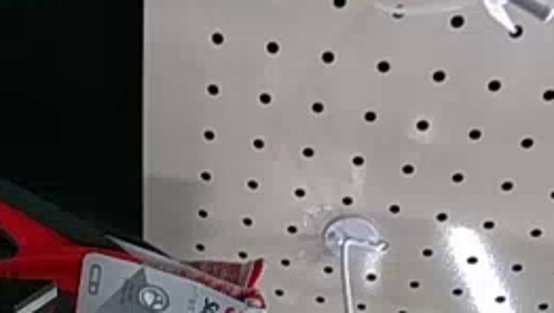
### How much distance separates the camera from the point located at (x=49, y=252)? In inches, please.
8

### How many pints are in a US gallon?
There are 8 US pints in a US gallon.

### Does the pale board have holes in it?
Yes, many small holes.

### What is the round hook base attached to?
The pale pegboard.

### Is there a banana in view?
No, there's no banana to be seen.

